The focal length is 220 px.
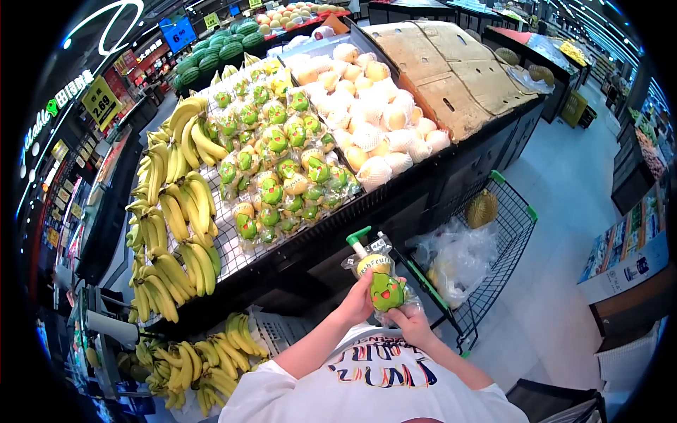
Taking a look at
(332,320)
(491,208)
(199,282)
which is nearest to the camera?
(332,320)

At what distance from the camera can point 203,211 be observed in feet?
1.996

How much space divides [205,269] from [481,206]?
1.263 m

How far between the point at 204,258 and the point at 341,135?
2.125 ft

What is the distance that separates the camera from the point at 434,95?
0.910m

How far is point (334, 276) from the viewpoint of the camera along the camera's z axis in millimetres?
1073

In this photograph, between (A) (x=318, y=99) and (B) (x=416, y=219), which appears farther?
(B) (x=416, y=219)

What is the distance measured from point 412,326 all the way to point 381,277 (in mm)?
123

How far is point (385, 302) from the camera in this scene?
0.382 m

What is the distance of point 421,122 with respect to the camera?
0.787 metres

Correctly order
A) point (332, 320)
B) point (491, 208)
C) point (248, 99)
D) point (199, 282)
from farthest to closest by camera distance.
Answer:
1. point (491, 208)
2. point (248, 99)
3. point (199, 282)
4. point (332, 320)

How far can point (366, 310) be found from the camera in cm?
43.8

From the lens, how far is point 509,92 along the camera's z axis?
1.023m

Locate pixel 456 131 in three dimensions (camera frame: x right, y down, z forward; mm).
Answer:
(498, -390, 891)

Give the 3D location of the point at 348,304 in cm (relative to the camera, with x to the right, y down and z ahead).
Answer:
(-0.5, 17.7, 39.6)

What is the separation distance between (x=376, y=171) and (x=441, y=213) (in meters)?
0.971

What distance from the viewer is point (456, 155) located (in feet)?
2.875

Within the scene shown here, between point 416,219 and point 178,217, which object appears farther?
point 416,219

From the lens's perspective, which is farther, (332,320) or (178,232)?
(178,232)

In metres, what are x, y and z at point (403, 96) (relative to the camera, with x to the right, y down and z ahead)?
(0.203, -0.459, 0.746)

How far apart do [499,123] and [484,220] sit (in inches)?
21.77

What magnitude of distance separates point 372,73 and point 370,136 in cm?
34.6

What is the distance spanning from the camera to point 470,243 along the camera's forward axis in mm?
1024
